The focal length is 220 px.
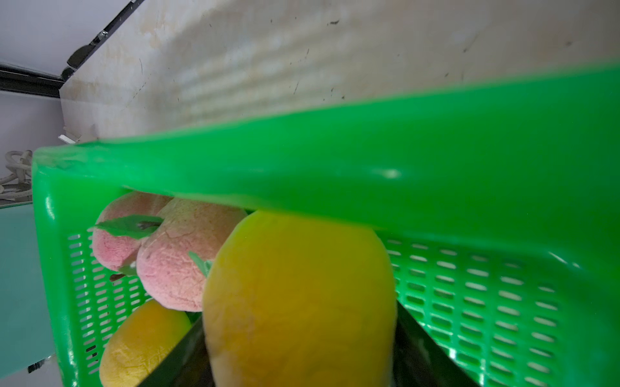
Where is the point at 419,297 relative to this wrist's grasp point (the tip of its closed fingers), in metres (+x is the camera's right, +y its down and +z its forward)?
(0.061, 0.004, 0.019)

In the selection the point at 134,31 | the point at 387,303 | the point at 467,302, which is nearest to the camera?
the point at 387,303

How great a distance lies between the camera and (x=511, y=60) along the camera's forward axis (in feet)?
0.282

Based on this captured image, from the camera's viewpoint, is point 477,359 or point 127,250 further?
point 127,250

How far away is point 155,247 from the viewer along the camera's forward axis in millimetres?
121

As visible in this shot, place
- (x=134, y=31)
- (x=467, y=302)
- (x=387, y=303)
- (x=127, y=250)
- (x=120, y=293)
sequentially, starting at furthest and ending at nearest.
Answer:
(x=134, y=31)
(x=120, y=293)
(x=127, y=250)
(x=467, y=302)
(x=387, y=303)

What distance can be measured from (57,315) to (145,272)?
0.520ft

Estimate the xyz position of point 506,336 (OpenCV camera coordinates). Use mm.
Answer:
(92, 63, 98)

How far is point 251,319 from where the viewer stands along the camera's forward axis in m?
0.065

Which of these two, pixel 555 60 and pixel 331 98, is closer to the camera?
pixel 555 60

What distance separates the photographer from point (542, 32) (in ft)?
0.265

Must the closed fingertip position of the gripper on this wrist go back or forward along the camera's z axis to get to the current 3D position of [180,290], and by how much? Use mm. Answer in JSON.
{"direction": "forward", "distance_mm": 25}

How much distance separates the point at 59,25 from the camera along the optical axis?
0.326 metres

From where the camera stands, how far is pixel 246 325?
0.215 ft

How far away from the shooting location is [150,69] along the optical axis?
246 millimetres

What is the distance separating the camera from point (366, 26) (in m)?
0.115

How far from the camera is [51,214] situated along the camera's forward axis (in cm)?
17.8

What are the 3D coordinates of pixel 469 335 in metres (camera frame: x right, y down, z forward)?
(0.081, 0.067, 0.105)

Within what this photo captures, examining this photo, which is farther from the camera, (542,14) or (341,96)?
(341,96)

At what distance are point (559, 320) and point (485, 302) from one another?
23mm

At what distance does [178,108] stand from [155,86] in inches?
2.10

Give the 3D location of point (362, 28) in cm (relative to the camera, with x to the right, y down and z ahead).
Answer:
(3.2, -7.9, 11.6)

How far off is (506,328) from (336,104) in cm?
13.0

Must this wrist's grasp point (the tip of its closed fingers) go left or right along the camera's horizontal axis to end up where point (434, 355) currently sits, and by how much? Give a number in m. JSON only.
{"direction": "right", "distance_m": 0.038}

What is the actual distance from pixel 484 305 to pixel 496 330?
1.1 centimetres

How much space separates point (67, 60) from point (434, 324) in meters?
0.653

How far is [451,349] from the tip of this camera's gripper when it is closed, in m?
0.081
